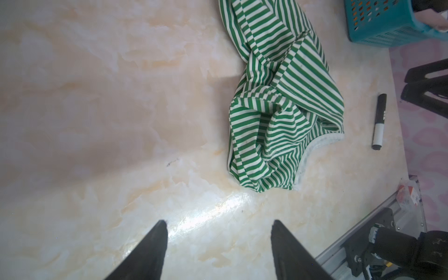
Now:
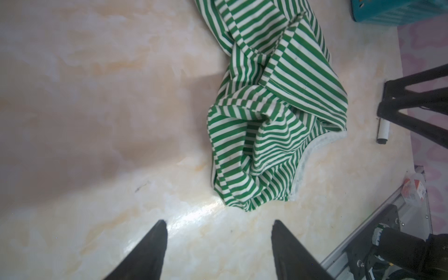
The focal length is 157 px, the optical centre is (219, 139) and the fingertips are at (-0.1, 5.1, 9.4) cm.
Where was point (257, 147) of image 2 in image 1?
[269, 134]
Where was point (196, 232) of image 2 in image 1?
[213, 208]
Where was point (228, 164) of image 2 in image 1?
[244, 147]
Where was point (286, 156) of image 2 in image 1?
[291, 147]
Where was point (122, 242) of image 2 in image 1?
[154, 207]
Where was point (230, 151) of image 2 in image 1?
[247, 136]
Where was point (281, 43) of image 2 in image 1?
[289, 53]
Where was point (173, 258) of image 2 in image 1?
[193, 229]
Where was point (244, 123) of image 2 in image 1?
[258, 115]
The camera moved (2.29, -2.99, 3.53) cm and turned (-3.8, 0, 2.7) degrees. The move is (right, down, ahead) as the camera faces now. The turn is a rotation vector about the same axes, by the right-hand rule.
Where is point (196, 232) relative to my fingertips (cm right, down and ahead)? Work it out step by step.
Match in image 1: (213, 208)
Lens distortion: small
Corrected for the turn = (213, 208) rotated by (3.8, 0, -2.7) degrees = (216, 196)
Shift in y = 196 - 232 = -36 px
Pixels from centre = 196 - 139 = 57 px
Depth = (focal length × move down - pixels from centre × move ahead) / shift = (157 × (-2.99) - 57 × 3.53) / (-36) = (-469.43 - 201.21) / (-36) = -670.64 / (-36) = 18.6 cm
Right of the camera ≈ -2.7 cm
Down from the camera ≈ 10.3 cm
From the fingertips = (right, down, depth) - fingertips = (-2.7, 10.3, 18.6) - (-0.1, 5.1, 9.4) = (-2.6, 5.2, 9.2) cm
Between the fingers? no
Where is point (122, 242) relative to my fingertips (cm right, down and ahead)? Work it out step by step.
Match in image 1: (154, 207)
Lens distortion: small
Corrected for the turn = (154, 207) rotated by (3.8, 0, -2.7) degrees = (159, 198)
Shift in y = 198 - 242 = -44 px
Pixels from centre = 198 - 139 = 59 px
Depth = (focal length × move down - pixels from centre × move ahead) / shift = (157 × (-2.99) - 59 × 3.53) / (-44) = (-469.43 - 208.27) / (-44) = -677.7 / (-44) = 15.4 cm
Right of the camera ≈ -9.5 cm
Down from the camera ≈ 9.5 cm
From the fingertips = (right, down, depth) - fingertips = (-9.5, 9.5, 15.4) - (-0.1, 5.1, 9.4) = (-9.4, 4.4, 6.0) cm
Between the fingers? no
